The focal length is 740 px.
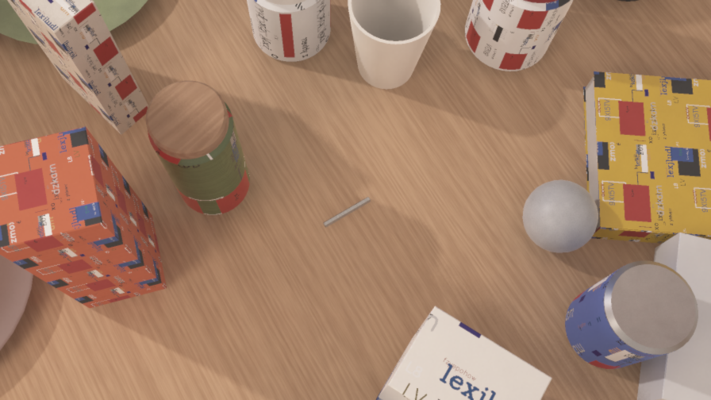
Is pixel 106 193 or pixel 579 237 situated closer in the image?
pixel 106 193

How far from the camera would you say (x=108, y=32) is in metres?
0.596

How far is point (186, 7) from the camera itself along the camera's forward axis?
772mm

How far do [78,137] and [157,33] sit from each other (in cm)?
28.9

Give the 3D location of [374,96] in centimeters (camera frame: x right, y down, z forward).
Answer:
(1.9, -10.5, 74.5)

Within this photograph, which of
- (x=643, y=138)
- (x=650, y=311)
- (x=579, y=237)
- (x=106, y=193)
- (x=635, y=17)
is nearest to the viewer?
(x=106, y=193)

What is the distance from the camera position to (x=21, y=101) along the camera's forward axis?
0.731 metres

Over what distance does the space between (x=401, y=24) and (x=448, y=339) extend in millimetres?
354

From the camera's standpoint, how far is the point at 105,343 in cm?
65.7

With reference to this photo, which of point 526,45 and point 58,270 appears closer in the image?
point 58,270

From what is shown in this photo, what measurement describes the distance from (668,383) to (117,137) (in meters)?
0.548

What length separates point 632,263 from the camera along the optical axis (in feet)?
1.920

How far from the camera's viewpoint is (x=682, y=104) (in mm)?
717

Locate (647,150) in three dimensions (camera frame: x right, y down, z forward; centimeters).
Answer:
(27.8, -4.7, 70.0)

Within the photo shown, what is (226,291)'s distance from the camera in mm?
676

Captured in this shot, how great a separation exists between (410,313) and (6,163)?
36.0cm

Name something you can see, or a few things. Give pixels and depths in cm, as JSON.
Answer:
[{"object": "box", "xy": [85, 56], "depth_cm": 59.5}, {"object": "ball", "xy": [560, 216], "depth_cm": 64.2}, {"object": "cup", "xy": [392, 25], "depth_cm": 74.2}]

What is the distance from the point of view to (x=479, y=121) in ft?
2.427
